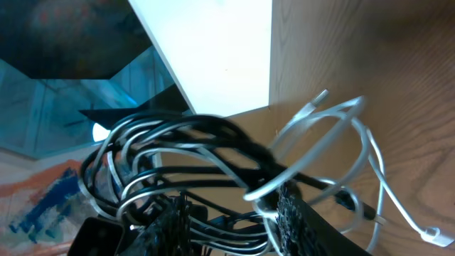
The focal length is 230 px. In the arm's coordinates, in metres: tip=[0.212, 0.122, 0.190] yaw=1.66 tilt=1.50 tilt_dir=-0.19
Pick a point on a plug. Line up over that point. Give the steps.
Plug: at (438, 237)
Where the gripper would land: right of the image
Error right in the image ≈ 0.162 m (measured in the arm's xy plane; from this camera angle, the point appears left of the landing spot)
Error up in the image ≈ -0.148 m
Image right, in the arm's axes = (cos(yaw), sin(yaw)) = (cos(1.66), sin(1.66)) = (-0.089, 0.996)
Image up, in the arm's axes = (-sin(yaw), cos(yaw)) = (-0.996, -0.089)
Move = error right * image right + error up * image up = 0.162 * (-0.089, 0.996) + (-0.148) * (-0.996, -0.089) = (0.133, 0.175) m
Goal = tip + move = (0.212, 0.122) + (0.133, 0.175) = (0.345, 0.297) m
Distance to move = sqrt(0.133^2 + 0.175^2) = 0.220 m
Lined up before moving (within 0.02 m)? 0.220 >= 0.02, so no
